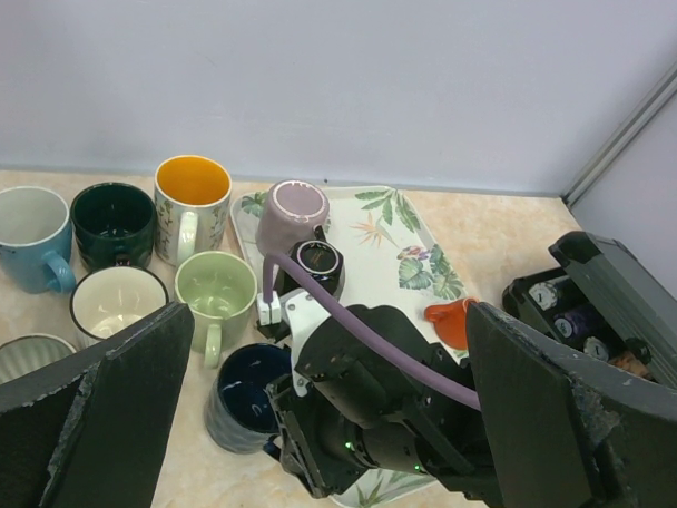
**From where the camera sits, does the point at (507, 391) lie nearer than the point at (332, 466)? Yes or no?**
yes

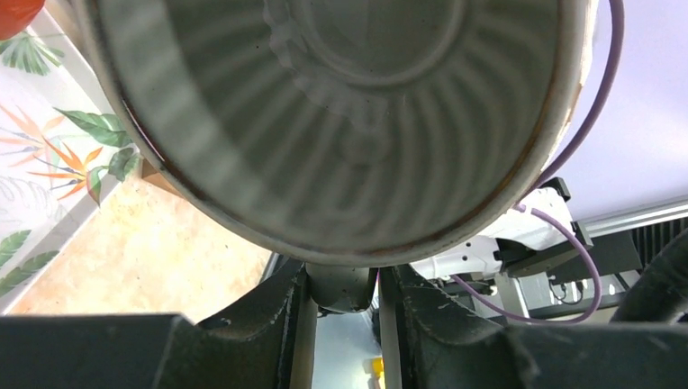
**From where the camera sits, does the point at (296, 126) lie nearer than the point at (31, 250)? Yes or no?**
yes

